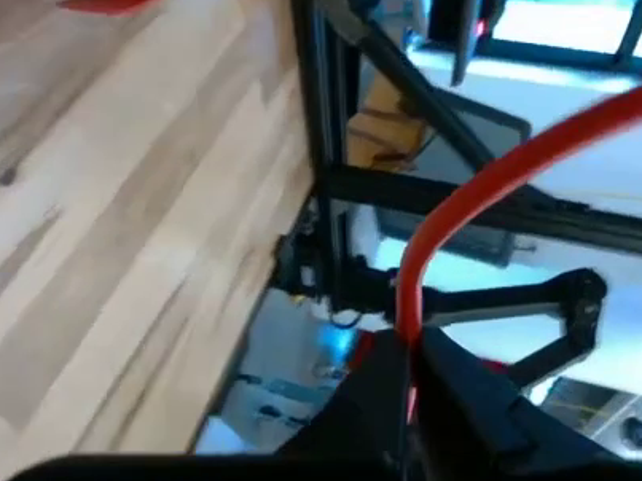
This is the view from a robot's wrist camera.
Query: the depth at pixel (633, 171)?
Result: 286.8 centimetres
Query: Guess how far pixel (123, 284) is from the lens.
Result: 28.9 centimetres
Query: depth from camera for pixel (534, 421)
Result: 6.0 centimetres
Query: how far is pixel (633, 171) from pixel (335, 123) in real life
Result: 293.9 centimetres
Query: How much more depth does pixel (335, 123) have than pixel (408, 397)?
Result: 48.3 centimetres
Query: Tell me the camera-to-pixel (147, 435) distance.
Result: 34.5 centimetres
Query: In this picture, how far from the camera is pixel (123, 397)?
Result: 30.9 centimetres
